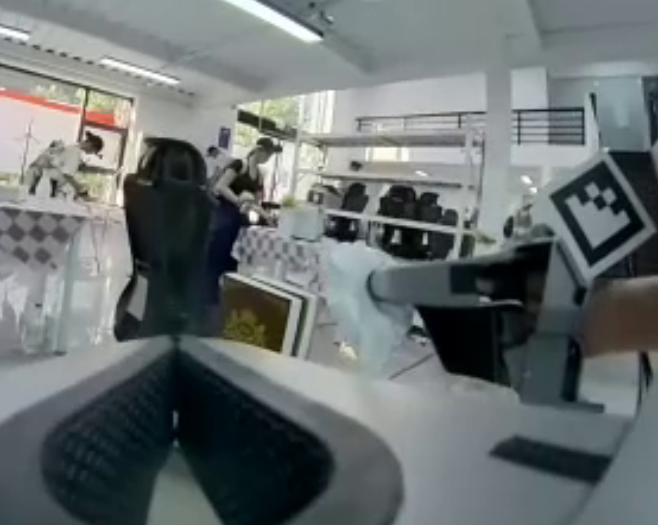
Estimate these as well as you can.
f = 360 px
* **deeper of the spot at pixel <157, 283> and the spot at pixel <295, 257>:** spot at pixel <295, 257>
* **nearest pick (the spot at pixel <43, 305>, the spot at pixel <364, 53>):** spot at pixel <43, 305>
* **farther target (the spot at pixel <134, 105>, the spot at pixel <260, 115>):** spot at pixel <260, 115>
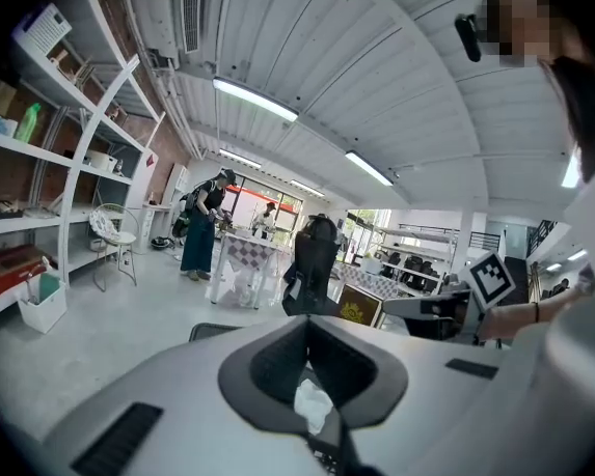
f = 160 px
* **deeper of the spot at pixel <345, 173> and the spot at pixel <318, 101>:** spot at pixel <345, 173>
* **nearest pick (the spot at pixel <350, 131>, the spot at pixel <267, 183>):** spot at pixel <350, 131>
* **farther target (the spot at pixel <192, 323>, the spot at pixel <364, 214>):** spot at pixel <364, 214>
